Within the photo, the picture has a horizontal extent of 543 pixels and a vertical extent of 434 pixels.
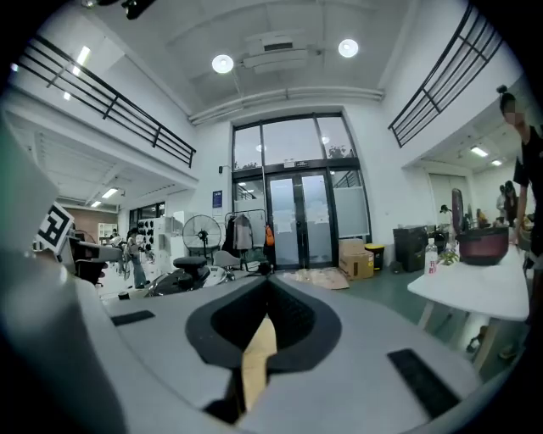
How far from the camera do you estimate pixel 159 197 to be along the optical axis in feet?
12.07

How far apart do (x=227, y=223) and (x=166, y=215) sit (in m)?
2.49

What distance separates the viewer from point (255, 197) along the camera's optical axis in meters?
3.38

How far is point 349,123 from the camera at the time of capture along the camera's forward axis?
9.764 ft

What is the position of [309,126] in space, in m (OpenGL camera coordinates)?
(1.221, 2.651, -3.373)

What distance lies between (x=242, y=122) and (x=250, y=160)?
148.7cm

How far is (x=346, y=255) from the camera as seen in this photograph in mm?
2236

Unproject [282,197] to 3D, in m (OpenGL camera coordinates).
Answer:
(0.331, 0.403, -3.248)

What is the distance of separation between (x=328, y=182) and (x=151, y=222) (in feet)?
20.62

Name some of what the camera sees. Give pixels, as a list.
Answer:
- cooker [484,247]

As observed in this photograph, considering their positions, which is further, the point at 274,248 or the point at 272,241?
the point at 274,248

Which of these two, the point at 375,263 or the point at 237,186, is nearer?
the point at 375,263

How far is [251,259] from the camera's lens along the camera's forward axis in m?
3.22

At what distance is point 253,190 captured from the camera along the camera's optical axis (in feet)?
11.21

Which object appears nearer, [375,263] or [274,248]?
[375,263]

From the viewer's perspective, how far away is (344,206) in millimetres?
2981

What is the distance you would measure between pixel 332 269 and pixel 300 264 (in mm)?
770

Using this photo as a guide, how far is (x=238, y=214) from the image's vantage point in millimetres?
3108
